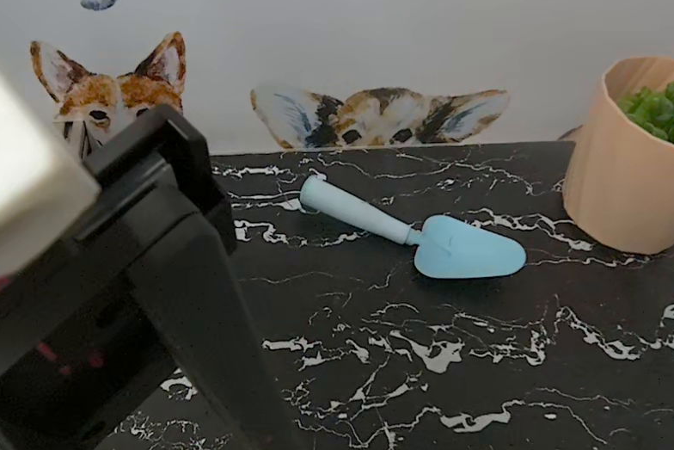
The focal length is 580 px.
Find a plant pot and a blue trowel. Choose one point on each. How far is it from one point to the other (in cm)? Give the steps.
Plant pot: at (640, 189), depth ≈ 46.3 cm
Blue trowel: at (457, 249), depth ≈ 49.8 cm
Difference in the image plane ≈ 14.4 cm
Depth difference = 49.8 − 46.3 = 3.5 cm
Total distance = √(difference in the image plane² + depth difference²) = √(14.4² + 3.5²) = 14.8 cm
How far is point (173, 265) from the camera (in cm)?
11.6
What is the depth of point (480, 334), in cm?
46.1
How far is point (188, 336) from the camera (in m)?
0.11
